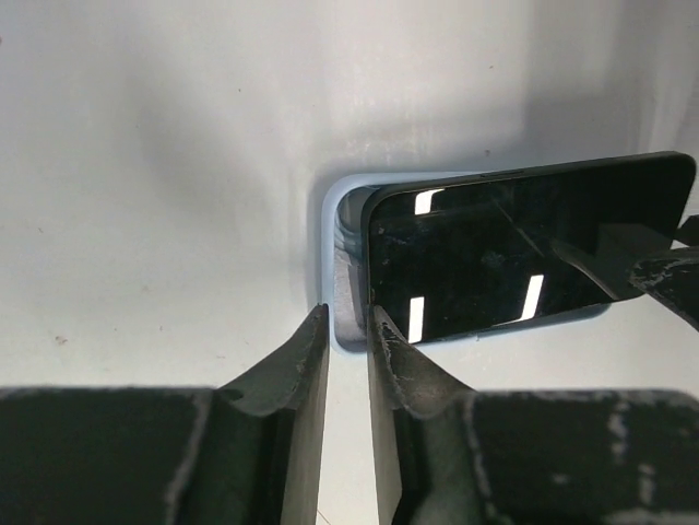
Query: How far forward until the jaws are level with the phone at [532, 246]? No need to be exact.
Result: 4 centimetres or so.
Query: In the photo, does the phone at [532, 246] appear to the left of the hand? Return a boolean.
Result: false
